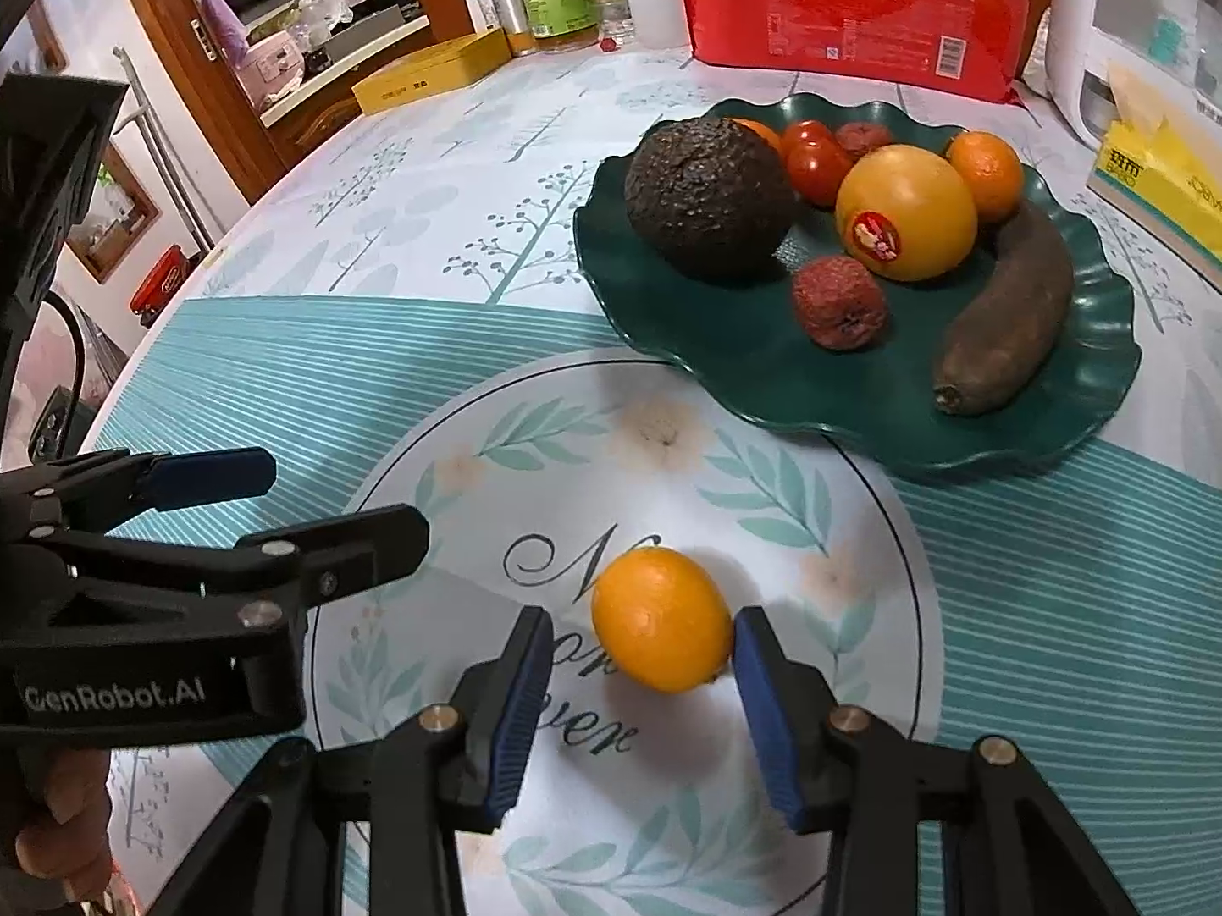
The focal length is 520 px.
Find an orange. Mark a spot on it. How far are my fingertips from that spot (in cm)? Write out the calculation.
Where the fingertips would meet: pixel (645, 626), depth ≈ 12.9 cm
Orange: pixel (660, 614), depth ≈ 11.2 cm
Ahead = object depth - fingertip depth = 11.2 - 12.9 = -1.7 cm
Right of the fingertips ≈ 0.3 cm
Down from the fingertips ≈ -0.8 cm
Straight-line distance = √(ahead² + right² + down²) = √((-1.7)² + 0.3² + (-0.8)²) = 1.9 cm
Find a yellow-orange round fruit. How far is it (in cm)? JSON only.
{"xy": [904, 209], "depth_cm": 14.1}
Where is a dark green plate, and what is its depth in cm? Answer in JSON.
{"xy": [740, 339], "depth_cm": 16.9}
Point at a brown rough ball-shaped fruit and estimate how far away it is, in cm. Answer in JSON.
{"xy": [839, 297], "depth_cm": 14.4}
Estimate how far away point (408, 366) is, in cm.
20.2
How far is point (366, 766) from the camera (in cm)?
6.7
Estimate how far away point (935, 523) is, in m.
0.136
